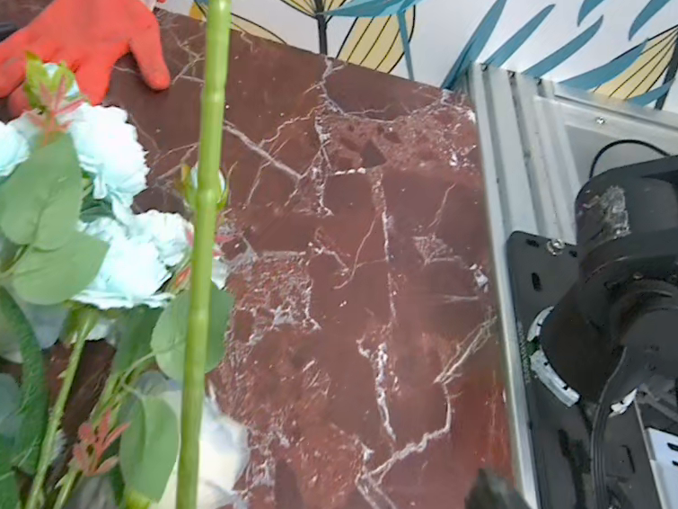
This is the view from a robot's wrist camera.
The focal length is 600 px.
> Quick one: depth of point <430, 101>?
23.0 inches.
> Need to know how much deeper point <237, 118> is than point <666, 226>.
7.0 inches.
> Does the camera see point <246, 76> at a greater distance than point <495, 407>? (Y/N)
Y.
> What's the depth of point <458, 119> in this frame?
22.7 inches.
